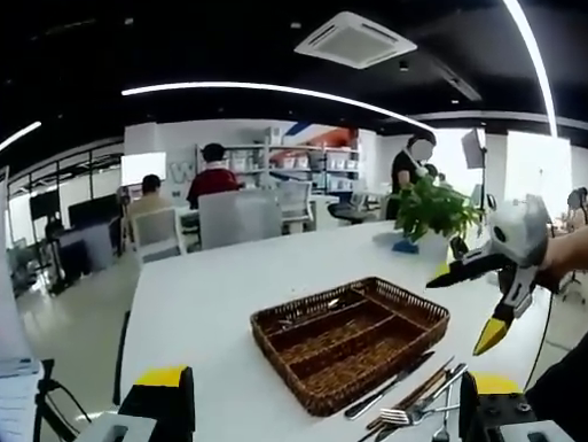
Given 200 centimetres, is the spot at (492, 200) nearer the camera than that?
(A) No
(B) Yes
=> A
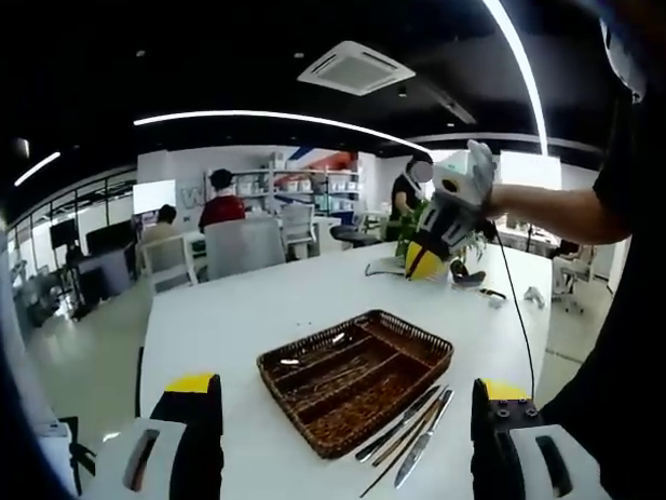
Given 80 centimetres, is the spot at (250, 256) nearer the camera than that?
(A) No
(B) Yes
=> A
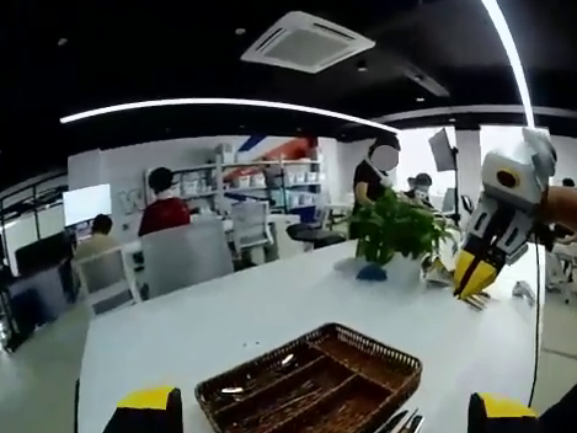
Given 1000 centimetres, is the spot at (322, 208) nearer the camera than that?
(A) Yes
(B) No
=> A
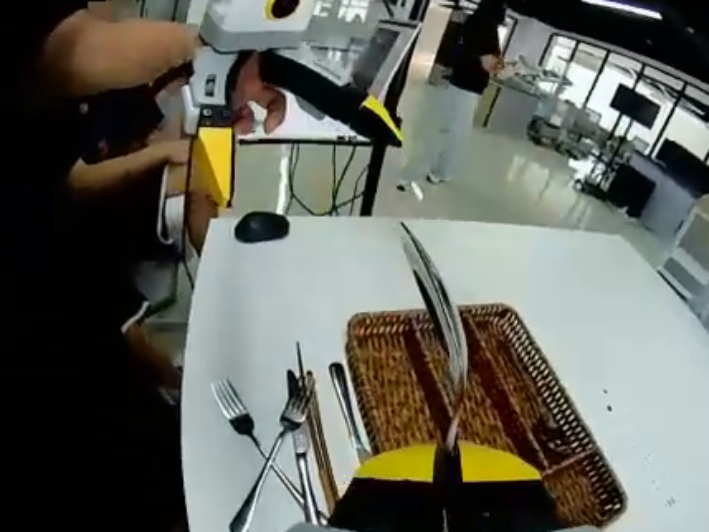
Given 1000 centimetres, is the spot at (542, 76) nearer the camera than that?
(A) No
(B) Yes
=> B
